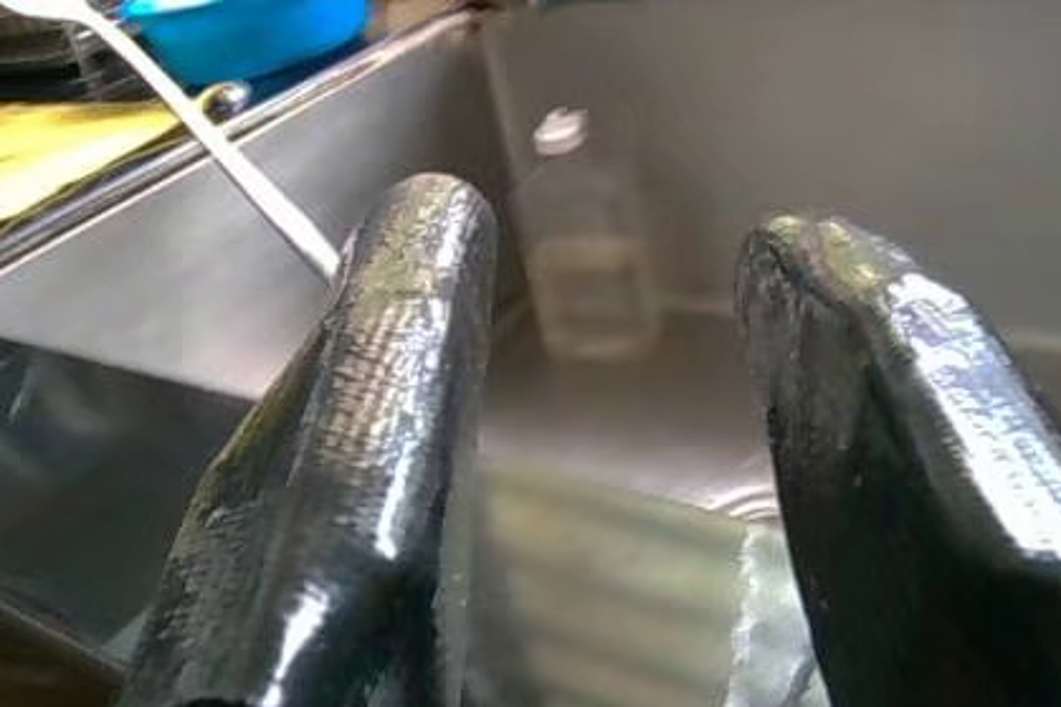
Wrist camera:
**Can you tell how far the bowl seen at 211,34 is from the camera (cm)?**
58.5 cm

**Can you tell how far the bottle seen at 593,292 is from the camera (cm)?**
64.0 cm

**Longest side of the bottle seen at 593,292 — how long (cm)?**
16.3 cm

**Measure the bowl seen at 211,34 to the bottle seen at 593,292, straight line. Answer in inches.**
10.9 in

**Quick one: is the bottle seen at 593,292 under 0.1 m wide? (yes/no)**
yes

